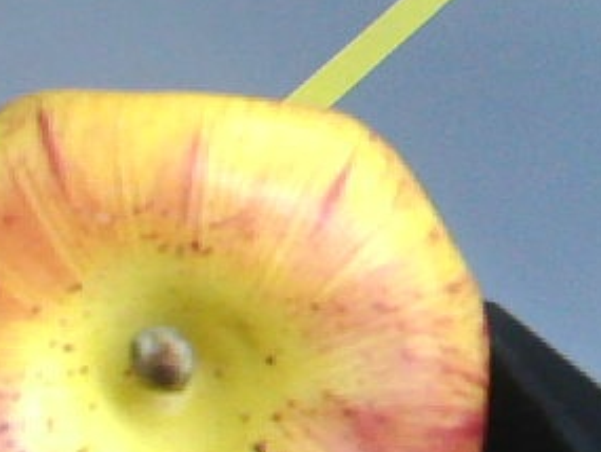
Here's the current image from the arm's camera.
sensor-to-spot at pixel (410, 364) distance	11cm.
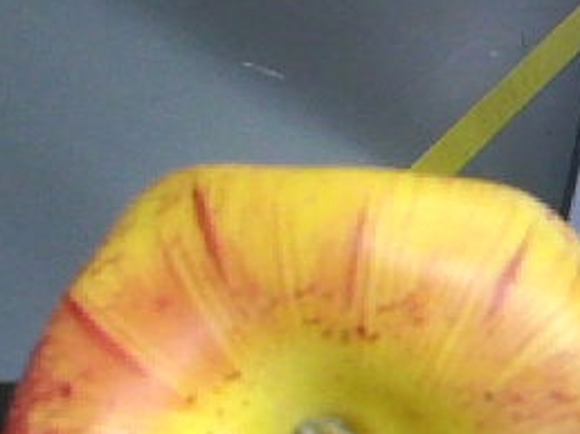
sensor-to-spot at pixel (266, 25) distance	167cm.
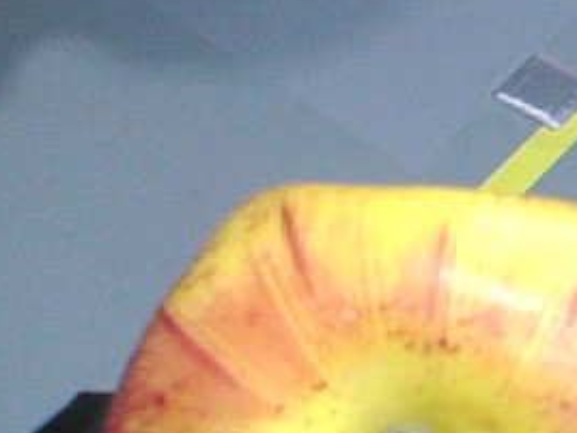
sensor-to-spot at pixel (250, 72) distance	166cm.
